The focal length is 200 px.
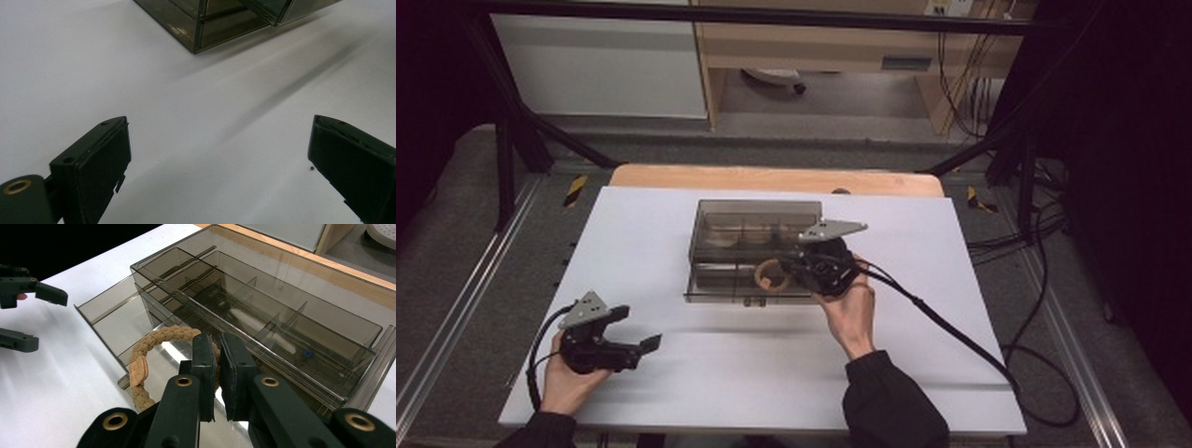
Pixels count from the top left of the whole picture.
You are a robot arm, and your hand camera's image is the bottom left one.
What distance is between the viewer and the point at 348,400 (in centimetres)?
11.8

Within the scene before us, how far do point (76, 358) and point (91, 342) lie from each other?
1.13 inches

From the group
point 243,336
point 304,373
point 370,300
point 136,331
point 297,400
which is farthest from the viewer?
point 136,331

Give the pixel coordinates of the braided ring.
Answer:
(156, 338)

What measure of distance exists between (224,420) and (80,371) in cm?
19.9

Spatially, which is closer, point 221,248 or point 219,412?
point 219,412

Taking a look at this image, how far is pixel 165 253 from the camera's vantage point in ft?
0.778

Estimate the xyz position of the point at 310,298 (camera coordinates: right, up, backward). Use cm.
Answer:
(12.8, 4.3, -23.0)

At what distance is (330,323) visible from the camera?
22.6 cm

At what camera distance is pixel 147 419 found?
6.4cm

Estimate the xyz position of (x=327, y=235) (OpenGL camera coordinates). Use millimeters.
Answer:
(782, 605, -1214)

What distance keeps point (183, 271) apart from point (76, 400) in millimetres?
206

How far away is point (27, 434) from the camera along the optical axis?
22.5 centimetres

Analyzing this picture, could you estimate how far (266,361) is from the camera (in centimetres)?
14.3

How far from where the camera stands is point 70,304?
1.172 feet

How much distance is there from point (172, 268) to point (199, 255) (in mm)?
52

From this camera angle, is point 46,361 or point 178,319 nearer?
point 178,319

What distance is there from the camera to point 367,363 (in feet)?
0.448
